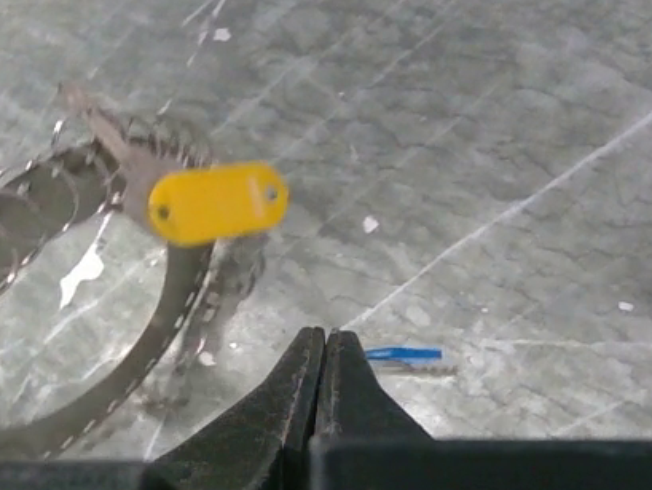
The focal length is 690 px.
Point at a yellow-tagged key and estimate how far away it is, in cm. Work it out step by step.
Location: (219, 201)
Opposite edges: (148, 216), (287, 188)
Size in the image = √((287 − 148)² + (216 − 188)²) = 142 px
True size ≈ 4.6 cm
Distance from the camera = focal length × true size / size in the image = 690 × 4.6 / 142 = 22.4 cm
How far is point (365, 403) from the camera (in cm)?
9.9
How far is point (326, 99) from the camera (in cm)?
28.3
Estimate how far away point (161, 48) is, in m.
0.32
